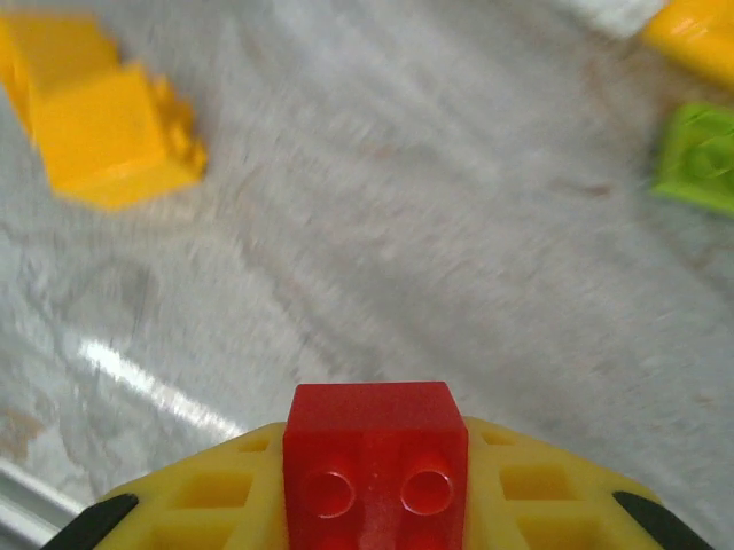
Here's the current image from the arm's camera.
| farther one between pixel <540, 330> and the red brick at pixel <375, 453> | Pixel <540, 330>. |
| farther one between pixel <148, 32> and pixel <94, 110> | Pixel <148, 32>. |
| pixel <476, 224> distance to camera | 16.9 centimetres. |
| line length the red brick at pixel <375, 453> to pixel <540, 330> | 11.9 centimetres. |
